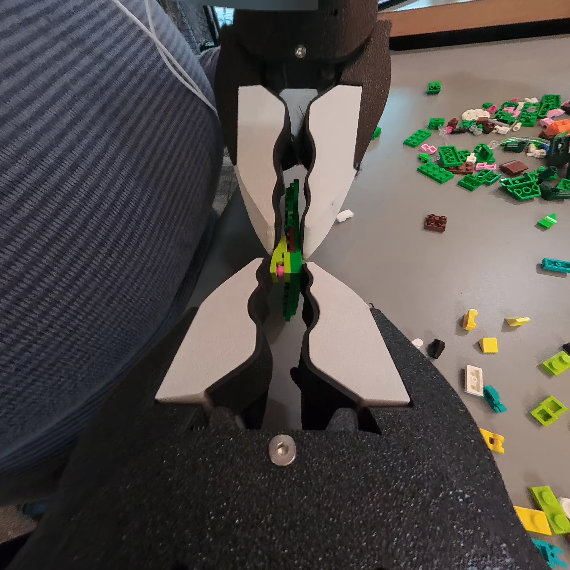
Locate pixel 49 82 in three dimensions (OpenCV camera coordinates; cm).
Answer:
(-10.3, -8.8, 10.4)

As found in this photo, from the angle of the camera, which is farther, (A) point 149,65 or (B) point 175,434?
(A) point 149,65

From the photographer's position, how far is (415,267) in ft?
0.641

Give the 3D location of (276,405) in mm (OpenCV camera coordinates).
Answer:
(-6, 78, 156)

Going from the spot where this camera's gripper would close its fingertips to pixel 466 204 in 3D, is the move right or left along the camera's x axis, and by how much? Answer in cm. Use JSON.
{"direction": "right", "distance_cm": 16.8}

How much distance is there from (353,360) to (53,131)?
0.155m

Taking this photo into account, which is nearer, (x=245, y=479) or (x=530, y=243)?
(x=245, y=479)

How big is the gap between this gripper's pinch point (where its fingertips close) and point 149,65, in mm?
147

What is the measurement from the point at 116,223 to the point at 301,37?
13.4 centimetres

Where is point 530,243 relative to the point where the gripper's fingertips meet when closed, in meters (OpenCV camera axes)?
(0.196, -0.023, 0.048)

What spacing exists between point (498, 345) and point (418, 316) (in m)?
0.048

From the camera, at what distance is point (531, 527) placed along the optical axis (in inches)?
4.30

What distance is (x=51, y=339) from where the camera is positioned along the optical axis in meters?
0.106

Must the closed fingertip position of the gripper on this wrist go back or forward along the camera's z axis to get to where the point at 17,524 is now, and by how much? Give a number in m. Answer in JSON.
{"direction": "forward", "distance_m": 0.596}

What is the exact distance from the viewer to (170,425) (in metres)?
0.057

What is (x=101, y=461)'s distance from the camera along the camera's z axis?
1.99 inches

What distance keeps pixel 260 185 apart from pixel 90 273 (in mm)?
97

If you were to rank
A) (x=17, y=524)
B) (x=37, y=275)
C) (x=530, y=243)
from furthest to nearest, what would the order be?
1. (x=17, y=524)
2. (x=530, y=243)
3. (x=37, y=275)

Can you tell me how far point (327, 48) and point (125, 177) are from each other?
0.407 feet

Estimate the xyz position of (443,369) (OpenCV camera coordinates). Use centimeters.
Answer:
(10.2, 5.4, 15.3)

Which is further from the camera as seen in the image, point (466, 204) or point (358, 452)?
point (466, 204)

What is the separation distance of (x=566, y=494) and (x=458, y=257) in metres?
0.146

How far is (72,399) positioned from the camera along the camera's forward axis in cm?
13.3

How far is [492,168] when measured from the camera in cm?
23.7

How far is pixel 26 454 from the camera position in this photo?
0.131 m

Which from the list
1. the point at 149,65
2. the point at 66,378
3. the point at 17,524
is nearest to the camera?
the point at 66,378

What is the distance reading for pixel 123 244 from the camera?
130mm
